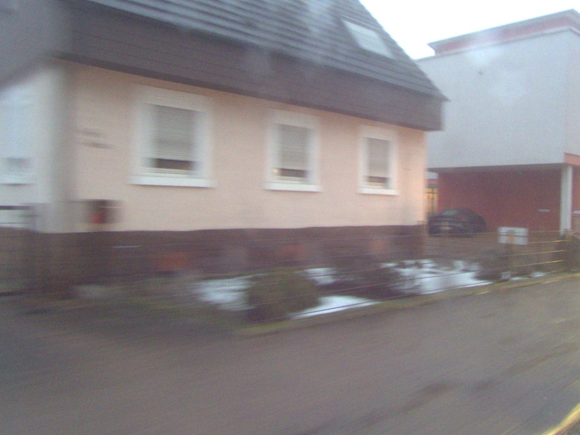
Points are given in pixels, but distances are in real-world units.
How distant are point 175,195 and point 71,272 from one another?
6.54 feet

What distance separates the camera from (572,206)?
1641 centimetres

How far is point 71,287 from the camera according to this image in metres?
6.82

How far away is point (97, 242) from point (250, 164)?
3087 millimetres

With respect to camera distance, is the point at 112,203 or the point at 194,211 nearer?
the point at 112,203

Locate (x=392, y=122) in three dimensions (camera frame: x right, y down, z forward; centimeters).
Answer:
(265, -235, 1060)

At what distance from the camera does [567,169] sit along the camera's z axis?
16386mm

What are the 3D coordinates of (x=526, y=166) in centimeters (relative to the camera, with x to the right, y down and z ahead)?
(1085, -226, 1843)

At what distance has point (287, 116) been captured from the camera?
8.88 metres

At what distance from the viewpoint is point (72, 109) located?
22.2ft

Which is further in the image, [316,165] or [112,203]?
[316,165]

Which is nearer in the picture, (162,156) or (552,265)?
(162,156)

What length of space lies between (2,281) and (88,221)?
7.22ft

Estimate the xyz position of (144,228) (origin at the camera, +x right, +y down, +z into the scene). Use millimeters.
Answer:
(-2449, 178, 7418)

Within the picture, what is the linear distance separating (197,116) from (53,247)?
3132 mm

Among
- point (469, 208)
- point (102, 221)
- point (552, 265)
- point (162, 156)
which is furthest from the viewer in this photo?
point (469, 208)

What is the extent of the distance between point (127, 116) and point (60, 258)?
2.39 meters

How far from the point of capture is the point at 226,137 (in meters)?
8.18

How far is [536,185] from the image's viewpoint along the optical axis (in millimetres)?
19337

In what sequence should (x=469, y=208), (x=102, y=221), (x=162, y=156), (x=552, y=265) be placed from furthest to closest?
(x=469, y=208) > (x=552, y=265) > (x=162, y=156) > (x=102, y=221)

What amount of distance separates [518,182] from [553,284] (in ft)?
48.0

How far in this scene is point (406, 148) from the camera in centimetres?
1091

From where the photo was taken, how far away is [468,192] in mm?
21598
